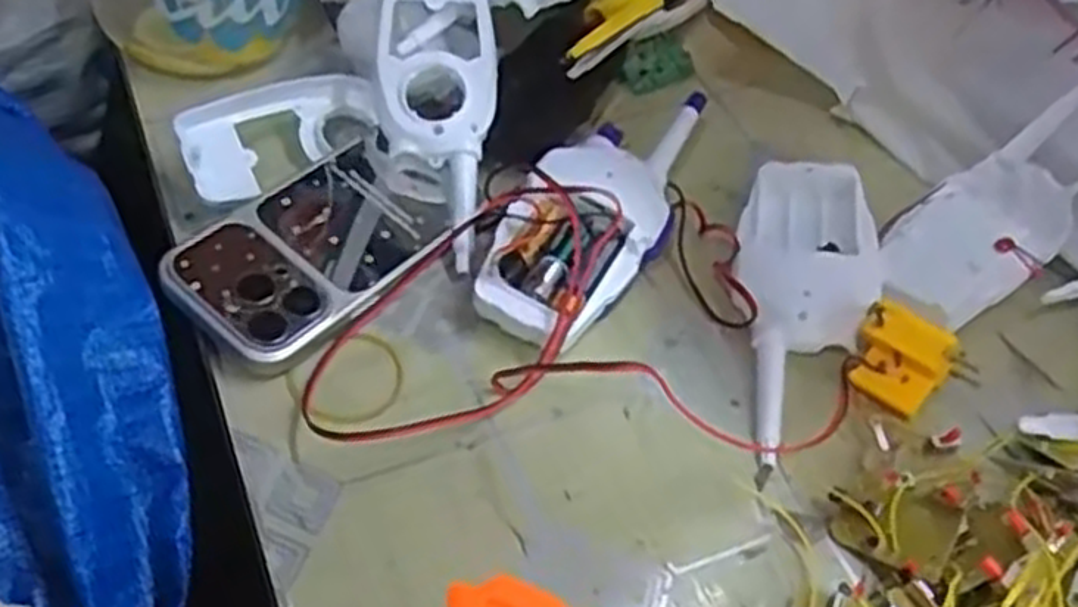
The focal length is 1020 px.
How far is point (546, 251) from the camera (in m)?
0.46
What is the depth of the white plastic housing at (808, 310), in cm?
45.7
